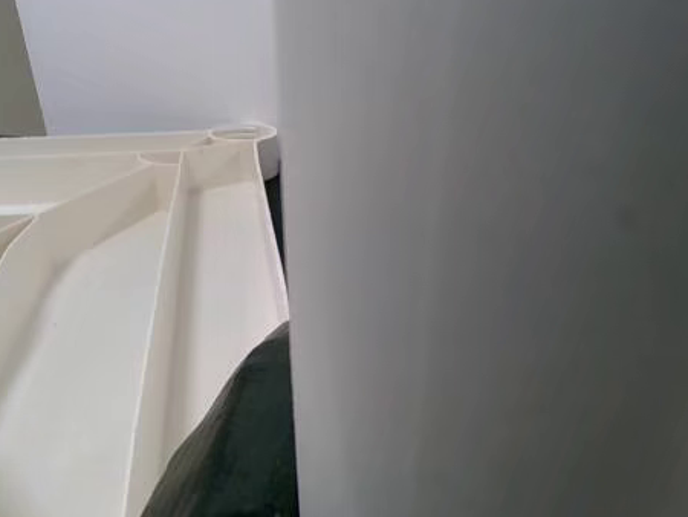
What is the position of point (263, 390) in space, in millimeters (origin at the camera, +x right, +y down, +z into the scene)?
(-9, 14, 69)

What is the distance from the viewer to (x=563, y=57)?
0.04 m

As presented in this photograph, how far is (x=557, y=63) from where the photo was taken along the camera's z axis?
1.63 inches

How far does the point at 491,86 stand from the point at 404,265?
0.02 meters

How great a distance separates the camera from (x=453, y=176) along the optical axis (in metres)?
0.05

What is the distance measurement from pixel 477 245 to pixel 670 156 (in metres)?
0.01

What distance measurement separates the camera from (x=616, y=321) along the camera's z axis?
0.05m

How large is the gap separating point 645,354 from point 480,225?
17mm

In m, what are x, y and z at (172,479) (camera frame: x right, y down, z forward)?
(-0.018, 0.023, 0.065)

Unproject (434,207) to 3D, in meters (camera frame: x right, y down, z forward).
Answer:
(0.007, -0.004, 0.048)

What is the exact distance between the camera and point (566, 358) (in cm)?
4.7

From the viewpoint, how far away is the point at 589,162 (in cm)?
4.2

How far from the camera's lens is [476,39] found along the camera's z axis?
0.04 meters

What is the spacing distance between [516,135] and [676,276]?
1.6 centimetres

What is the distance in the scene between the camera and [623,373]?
47mm

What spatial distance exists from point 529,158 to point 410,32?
1.3 cm

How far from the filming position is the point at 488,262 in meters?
0.05
